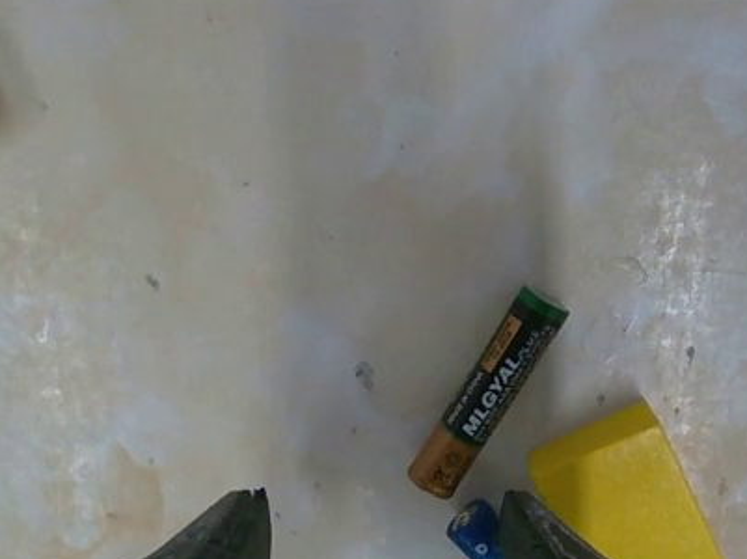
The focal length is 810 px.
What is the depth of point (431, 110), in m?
0.139
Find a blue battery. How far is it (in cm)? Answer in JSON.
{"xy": [474, 526], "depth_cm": 15.7}
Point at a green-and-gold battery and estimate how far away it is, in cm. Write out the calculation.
Position in the image: (535, 317)
Opposite edges: (424, 488), (547, 297)
Apparent span = sqrt((547 - 424)**2 + (488 - 297)**2) = 227 px
Real span ~ 4.2 cm
Depth = focal length * real span / apparent span = 810 * 4.2 / 227 = 15.0 cm
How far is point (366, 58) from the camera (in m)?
0.137
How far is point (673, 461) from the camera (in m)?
0.141
